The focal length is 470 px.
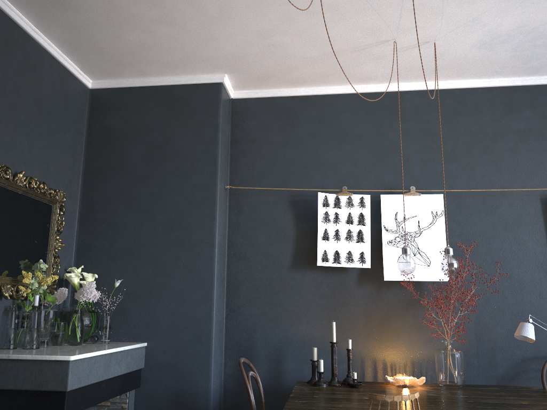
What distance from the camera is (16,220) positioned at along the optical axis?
2890 mm

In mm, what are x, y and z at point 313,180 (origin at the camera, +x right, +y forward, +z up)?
(316, 3763, 257)

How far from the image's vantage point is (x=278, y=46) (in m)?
3.28

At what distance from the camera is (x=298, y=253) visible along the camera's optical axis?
3.66 meters

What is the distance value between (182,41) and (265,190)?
127 centimetres

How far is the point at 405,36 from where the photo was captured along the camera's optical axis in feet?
10.3

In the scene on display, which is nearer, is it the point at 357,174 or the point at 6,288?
the point at 6,288

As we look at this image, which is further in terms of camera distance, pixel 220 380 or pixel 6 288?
pixel 220 380

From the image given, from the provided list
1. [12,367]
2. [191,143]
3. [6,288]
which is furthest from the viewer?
[191,143]

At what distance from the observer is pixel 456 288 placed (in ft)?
10.3

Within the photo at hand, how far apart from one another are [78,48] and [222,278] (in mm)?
1943

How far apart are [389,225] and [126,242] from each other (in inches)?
77.3

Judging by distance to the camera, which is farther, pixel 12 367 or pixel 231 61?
pixel 231 61

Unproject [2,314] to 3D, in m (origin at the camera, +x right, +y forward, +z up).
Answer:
(-1.59, 2.79, -0.60)

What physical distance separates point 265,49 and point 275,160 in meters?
0.88

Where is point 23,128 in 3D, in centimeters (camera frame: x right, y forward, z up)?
(-158, 301, 53)

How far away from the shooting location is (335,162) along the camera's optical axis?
377 centimetres

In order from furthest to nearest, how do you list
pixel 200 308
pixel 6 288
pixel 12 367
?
1. pixel 200 308
2. pixel 6 288
3. pixel 12 367

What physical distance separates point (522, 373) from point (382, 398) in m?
1.78

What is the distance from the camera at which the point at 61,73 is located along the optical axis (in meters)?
3.44

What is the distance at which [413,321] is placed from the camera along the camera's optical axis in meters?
3.46

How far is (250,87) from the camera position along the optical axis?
12.8 ft

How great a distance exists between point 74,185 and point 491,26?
3.12 meters
